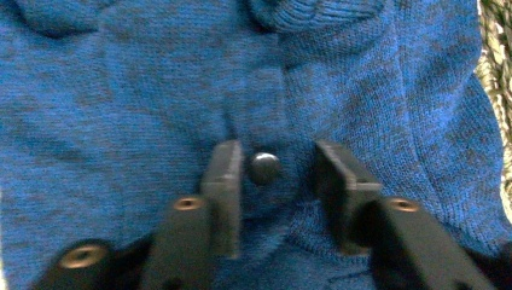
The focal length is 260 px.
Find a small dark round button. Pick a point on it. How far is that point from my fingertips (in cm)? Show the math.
Where the fingertips would meet: pixel (279, 160), depth ≈ 11.2 cm
Small dark round button: pixel (263, 167), depth ≈ 9.6 cm
Forward = object depth - fingertip depth = 9.6 - 11.2 = -1.6 cm
Right of the fingertips ≈ -0.7 cm
Down from the fingertips ≈ 0.2 cm
Straight-line distance = √(forward² + right² + down²) = √((-1.6)² + (-0.7)² + 0.2²) = 1.8 cm
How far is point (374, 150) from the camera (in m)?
0.106
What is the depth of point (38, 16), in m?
0.091
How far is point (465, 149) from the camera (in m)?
0.115
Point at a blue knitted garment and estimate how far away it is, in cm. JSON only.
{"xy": [121, 91], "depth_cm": 10.0}
